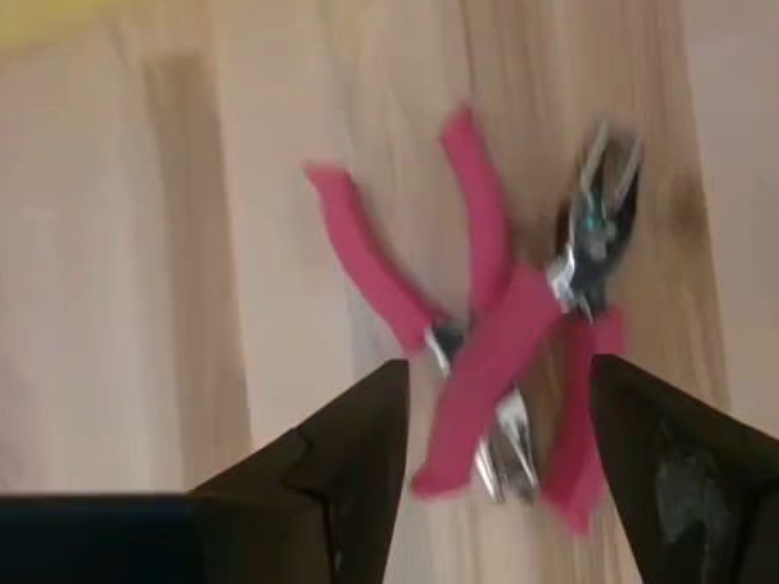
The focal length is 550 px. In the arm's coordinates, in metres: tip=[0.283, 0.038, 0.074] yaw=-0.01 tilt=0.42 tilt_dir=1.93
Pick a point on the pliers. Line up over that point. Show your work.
Pliers: pixel (424, 327)
Where the gripper would land: (521, 354)
Gap right in the image ≈ -0.034 m
Gap up in the image ≈ 0.008 m
Image right, in the arm's axes = (cos(yaw), sin(yaw)) = (cos(-0.01), sin(-0.01)) = (1.000, -0.010)
Image up, in the arm's axes = (-sin(yaw), cos(yaw)) = (0.010, 1.000)
Move = gap right · image right + gap up · image up = -0.034 · (1.000, -0.010) + 0.008 · (0.010, 1.000) = (-0.034, 0.008) m
Goal = tip + move = (0.283, 0.038) + (-0.034, 0.008) = (0.249, 0.046) m
Length of the move = √((-0.034)² + 0.008²) = 0.035 m
Lined up already (within 0.02 m)? 0.035 ≥ 0.02, so no
